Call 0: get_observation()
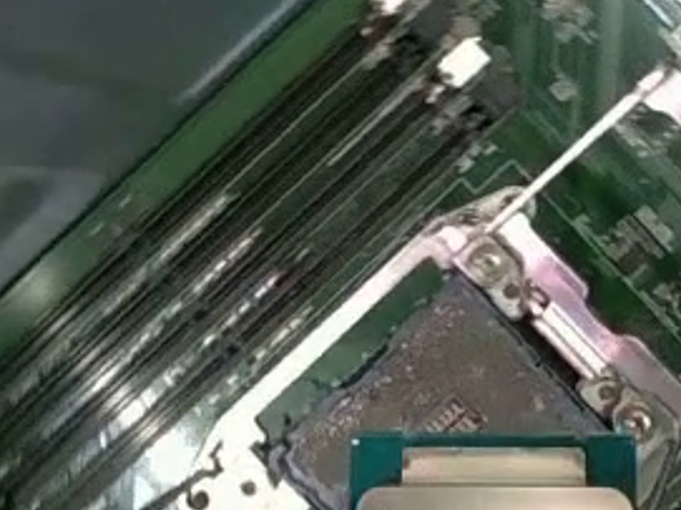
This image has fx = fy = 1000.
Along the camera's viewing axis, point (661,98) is 0.210 metres out.
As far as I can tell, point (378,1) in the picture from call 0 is 0.200 metres from the camera.
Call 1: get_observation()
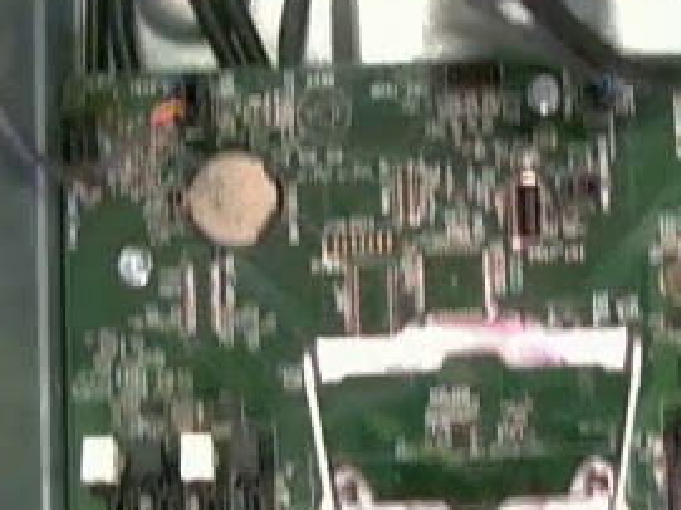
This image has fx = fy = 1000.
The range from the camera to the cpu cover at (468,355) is 0.225 metres.
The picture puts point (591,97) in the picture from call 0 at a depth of 0.212 metres.
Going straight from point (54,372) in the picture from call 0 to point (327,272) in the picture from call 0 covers 0.064 metres.
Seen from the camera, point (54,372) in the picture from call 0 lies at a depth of 0.227 metres.
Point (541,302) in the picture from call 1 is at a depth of 0.224 metres.
